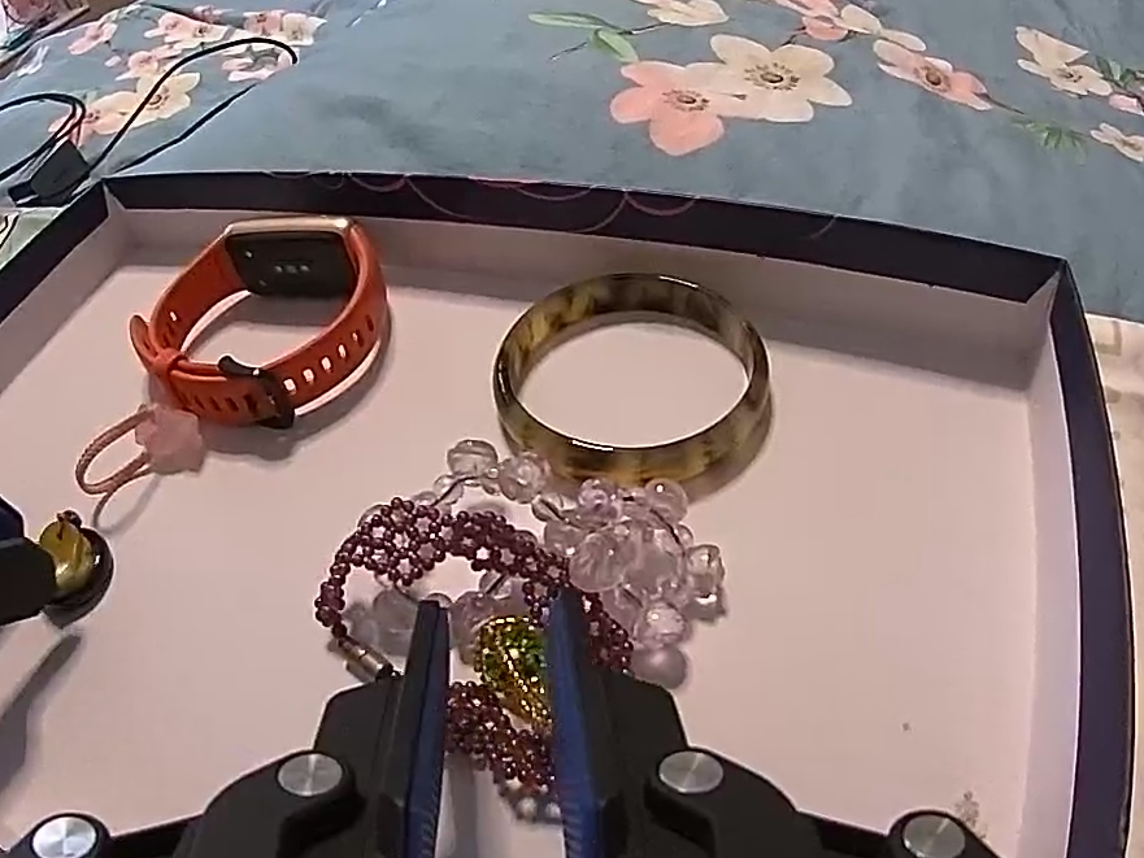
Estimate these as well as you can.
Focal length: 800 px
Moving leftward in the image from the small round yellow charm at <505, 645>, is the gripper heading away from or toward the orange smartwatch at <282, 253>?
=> toward
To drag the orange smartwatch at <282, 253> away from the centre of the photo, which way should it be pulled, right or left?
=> left
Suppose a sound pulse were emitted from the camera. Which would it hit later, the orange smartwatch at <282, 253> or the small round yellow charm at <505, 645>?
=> the orange smartwatch
